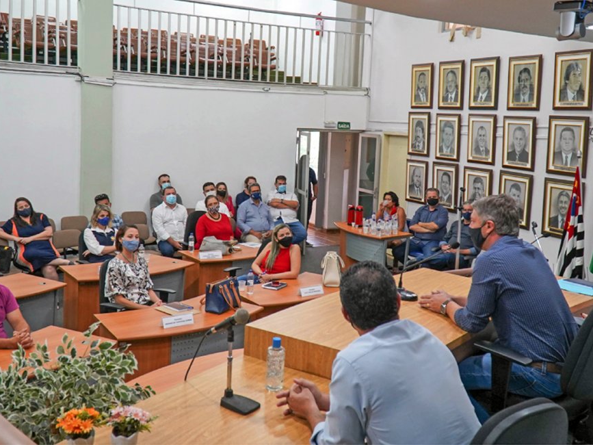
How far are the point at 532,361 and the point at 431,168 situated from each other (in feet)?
24.3

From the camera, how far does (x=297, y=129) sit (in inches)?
444

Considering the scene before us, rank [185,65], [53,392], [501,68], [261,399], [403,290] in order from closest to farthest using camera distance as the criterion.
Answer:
[53,392] < [261,399] < [403,290] < [501,68] < [185,65]

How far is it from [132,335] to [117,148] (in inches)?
241

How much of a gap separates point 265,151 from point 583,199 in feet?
17.6

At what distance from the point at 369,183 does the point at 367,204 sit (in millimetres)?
407

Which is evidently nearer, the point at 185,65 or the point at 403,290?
the point at 403,290

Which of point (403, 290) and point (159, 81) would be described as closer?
point (403, 290)

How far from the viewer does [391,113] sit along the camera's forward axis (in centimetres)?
1117

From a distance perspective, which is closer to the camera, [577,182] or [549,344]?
[549,344]

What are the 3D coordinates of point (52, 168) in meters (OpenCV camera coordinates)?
(-3.56, -0.79, 9.21)

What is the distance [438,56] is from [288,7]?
15.8 feet

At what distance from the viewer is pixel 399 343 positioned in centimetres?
201

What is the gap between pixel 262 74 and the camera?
37.0ft

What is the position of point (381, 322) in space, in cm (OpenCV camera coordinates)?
(28, 33, 211)

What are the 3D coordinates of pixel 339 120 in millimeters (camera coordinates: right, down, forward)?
(788, -1856, 11521)

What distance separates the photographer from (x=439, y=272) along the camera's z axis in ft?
14.4

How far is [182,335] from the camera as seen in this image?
4.42m

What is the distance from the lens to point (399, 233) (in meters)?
8.86

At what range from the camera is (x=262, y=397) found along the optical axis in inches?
105

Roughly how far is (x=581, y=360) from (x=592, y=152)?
5464 millimetres

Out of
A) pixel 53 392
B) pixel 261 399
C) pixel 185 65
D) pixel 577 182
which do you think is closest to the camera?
pixel 53 392

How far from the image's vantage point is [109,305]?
5123 millimetres
